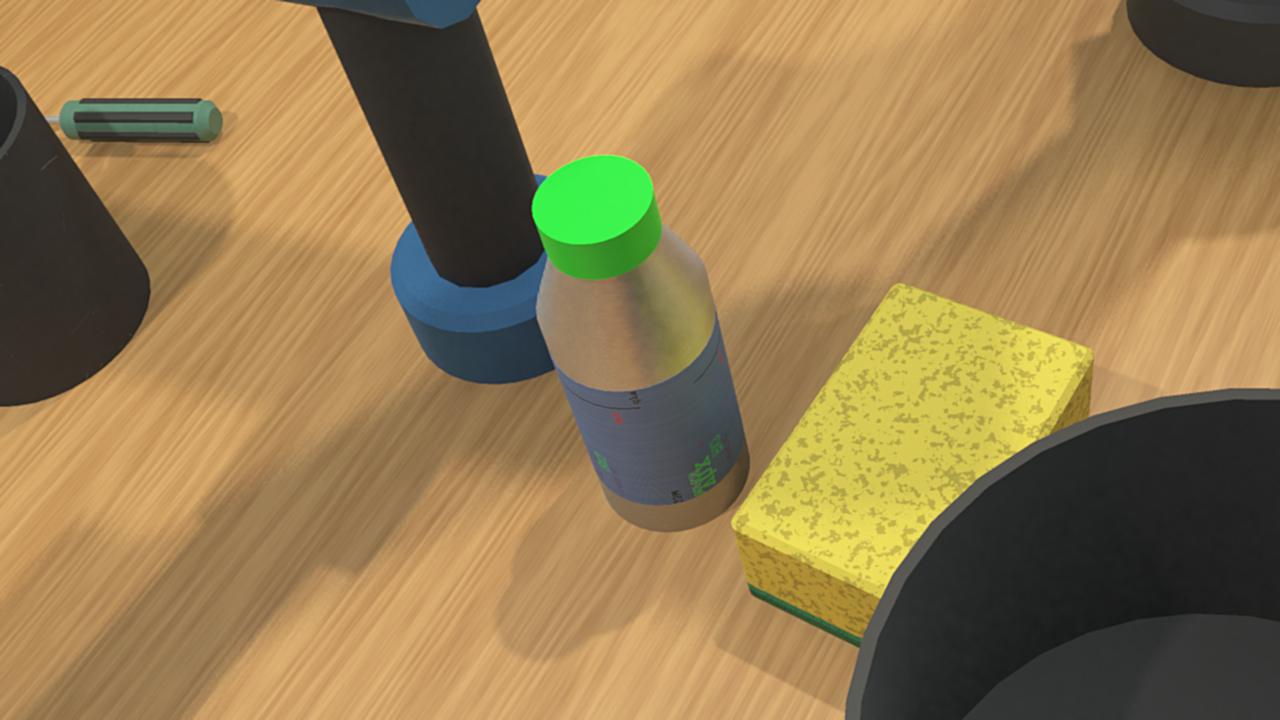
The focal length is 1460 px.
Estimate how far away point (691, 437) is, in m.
0.399
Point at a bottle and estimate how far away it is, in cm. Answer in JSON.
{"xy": [638, 347], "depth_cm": 36.7}
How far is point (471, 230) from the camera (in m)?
0.439
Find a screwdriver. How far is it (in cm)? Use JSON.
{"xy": [140, 120], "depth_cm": 58.0}
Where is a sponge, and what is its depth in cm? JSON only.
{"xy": [898, 450], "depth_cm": 38.8}
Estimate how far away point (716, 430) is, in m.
0.406
